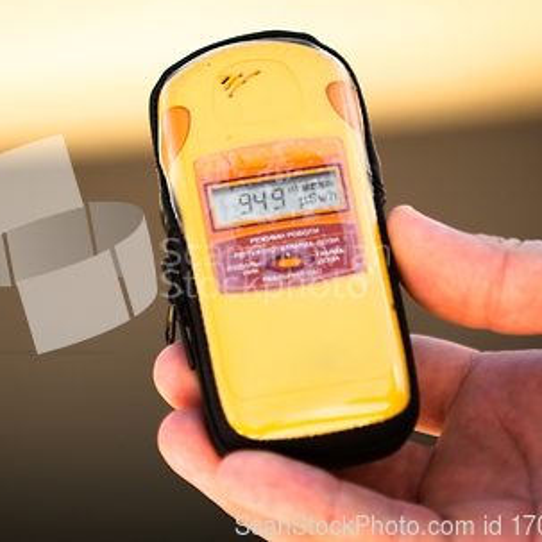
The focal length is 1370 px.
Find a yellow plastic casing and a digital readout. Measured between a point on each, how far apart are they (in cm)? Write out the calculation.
Yellow plastic casing: at (304, 319), depth ≈ 39.0 cm
Digital readout: at (276, 197), depth ≈ 40.5 cm
Gap across the image ≈ 3.6 cm
Depth gap = 40.5 - 39.0 = 1.5 cm
Total distance = √(gap across the image² + depth gap²) = √(3.6² + 1.5²) = 3.9 cm
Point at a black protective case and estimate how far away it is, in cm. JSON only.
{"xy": [192, 313], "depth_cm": 40.3}
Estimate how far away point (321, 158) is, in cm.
40.6
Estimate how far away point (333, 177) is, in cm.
40.6
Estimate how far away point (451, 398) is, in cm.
42.6
